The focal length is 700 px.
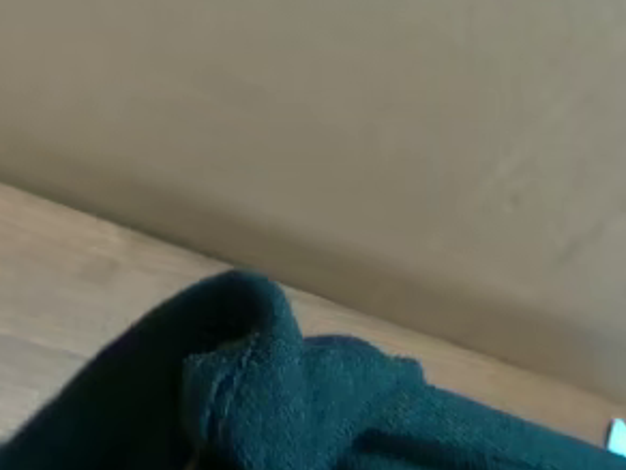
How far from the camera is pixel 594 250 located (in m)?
0.734

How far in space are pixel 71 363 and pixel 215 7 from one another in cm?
35.5

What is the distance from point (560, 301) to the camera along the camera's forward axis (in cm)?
80.3

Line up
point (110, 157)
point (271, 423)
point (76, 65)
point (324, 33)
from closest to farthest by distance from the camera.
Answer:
1. point (271, 423)
2. point (324, 33)
3. point (76, 65)
4. point (110, 157)

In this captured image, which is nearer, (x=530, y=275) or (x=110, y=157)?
(x=110, y=157)

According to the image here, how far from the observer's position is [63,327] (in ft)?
2.206

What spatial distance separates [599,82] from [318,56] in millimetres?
233

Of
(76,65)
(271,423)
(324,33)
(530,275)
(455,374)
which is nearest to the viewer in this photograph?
(271,423)

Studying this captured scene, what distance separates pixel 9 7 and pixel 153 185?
8.98 inches

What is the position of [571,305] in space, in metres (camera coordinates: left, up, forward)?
(-0.289, -0.078, 0.808)

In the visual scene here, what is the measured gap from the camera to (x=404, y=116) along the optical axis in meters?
0.627

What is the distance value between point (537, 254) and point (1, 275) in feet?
1.796

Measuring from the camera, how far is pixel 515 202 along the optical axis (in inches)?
27.32

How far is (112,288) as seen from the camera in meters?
0.721

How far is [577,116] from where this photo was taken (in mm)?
610

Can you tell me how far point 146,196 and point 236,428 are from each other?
0.685 m

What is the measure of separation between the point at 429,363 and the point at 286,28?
460 millimetres

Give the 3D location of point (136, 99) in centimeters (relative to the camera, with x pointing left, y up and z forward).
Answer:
(16.8, 12.7, 64.2)

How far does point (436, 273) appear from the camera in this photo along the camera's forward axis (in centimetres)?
78.8

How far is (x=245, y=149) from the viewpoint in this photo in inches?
26.59

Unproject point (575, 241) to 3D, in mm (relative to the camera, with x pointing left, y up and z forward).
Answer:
(-266, -5, 728)

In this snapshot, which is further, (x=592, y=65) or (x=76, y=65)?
(x=76, y=65)

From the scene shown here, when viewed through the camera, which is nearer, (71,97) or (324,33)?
(324,33)
